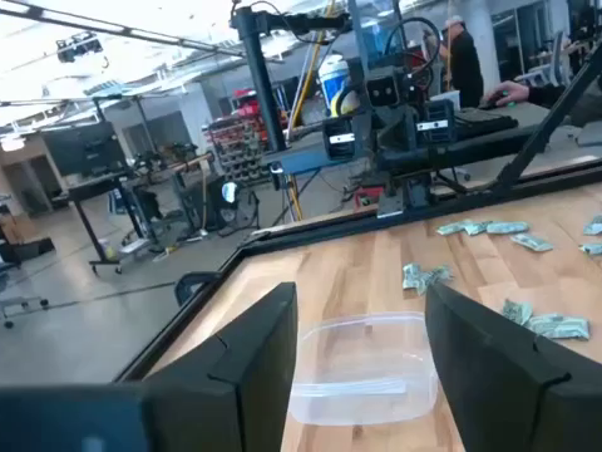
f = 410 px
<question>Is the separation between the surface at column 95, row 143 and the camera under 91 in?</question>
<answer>no</answer>
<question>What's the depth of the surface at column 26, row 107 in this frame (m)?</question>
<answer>Depth: 4.088 m.</answer>
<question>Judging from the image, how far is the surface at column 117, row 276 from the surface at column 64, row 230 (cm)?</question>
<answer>Roughly 153.2 cm in a straight line.</answer>
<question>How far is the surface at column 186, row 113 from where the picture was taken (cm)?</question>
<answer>The camera is 386.8 cm from the surface at column 186, row 113.</answer>
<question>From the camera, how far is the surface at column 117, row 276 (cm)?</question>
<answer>About 315.2 cm from the camera.</answer>
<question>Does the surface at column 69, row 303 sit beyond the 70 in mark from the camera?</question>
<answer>yes</answer>
